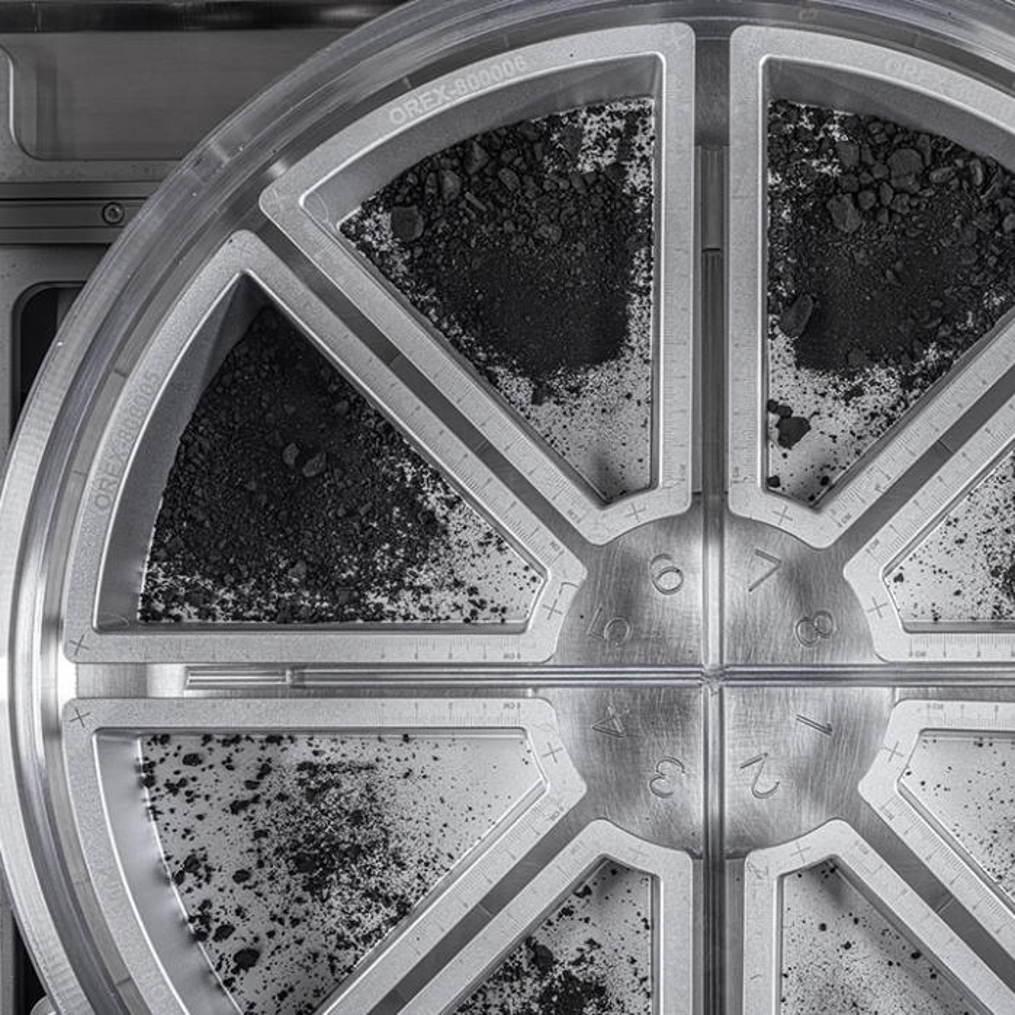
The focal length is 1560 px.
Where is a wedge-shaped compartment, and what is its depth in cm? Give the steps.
Location: (890, 260)
Edges: (779, 520), (970, 80)
Apparent span = sqrt((970 - 779)**2 + (520 - 80)**2) = 480 px
True span ~ 10.3 cm
Distance = focal length * true span / apparent span = 1560 * 10.3 / 480 = 33.5 cm
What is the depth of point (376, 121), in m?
0.32
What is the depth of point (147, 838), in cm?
33.2
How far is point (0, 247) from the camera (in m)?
0.35
